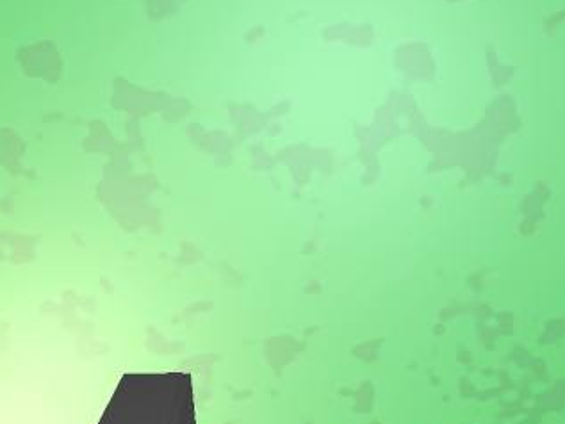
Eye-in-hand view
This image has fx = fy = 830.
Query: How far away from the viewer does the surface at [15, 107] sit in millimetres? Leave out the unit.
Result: 117
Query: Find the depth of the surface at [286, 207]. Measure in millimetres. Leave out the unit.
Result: 121
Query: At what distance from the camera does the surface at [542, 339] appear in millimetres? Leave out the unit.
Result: 127
